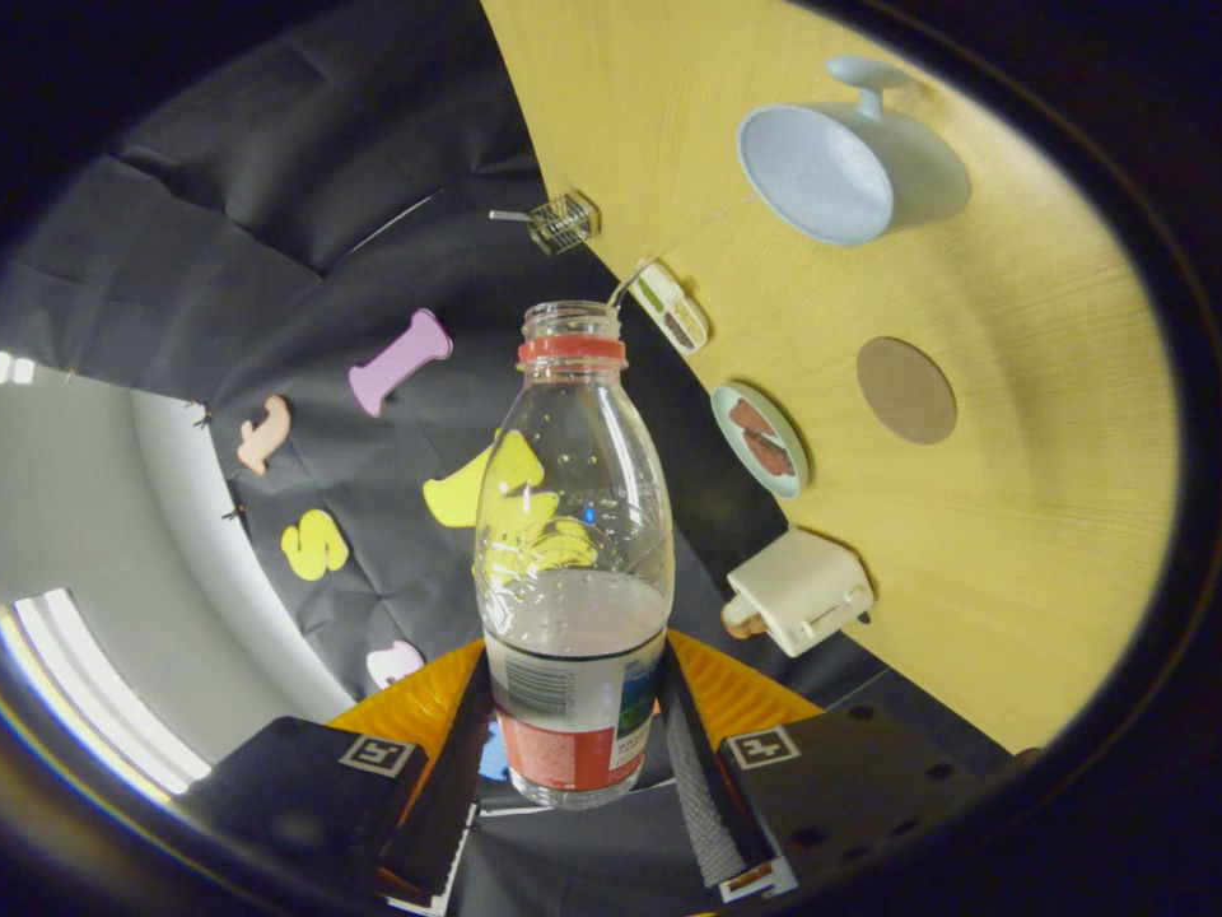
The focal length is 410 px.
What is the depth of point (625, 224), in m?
0.406
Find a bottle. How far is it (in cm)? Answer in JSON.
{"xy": [572, 549], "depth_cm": 9.9}
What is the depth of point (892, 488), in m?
0.279
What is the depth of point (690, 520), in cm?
75.0
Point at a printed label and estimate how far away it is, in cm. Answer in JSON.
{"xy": [572, 702], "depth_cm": 9.6}
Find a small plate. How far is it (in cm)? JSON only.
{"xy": [780, 437], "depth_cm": 39.6}
